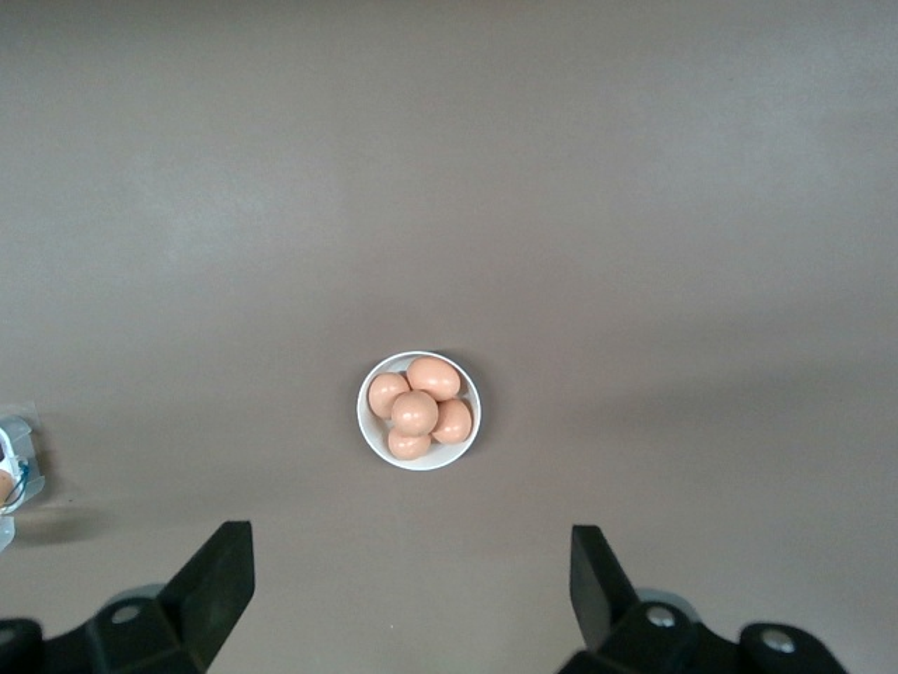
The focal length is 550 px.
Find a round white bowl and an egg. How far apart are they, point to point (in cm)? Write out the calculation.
Round white bowl: at (375, 428), depth ≈ 53.8 cm
Egg: at (431, 375), depth ≈ 51.6 cm
Offset in the image plane ≈ 7.8 cm
Depth offset = 53.8 − 51.6 = 2.2 cm
Straight-line distance = √(offset in the image plane² + depth offset²) = √(7.8² + 2.2²) = 8.1 cm
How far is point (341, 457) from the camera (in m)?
0.582
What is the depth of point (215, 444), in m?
0.585
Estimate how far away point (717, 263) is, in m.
0.529
